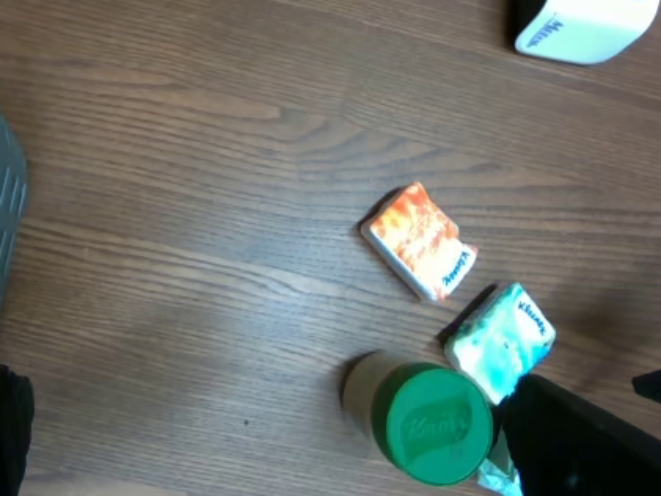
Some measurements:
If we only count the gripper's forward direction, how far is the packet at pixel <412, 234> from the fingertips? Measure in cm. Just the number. 25.2
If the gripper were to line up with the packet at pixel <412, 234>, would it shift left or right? right
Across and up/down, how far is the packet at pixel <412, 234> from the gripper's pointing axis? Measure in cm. right 10.7, then down 10.1
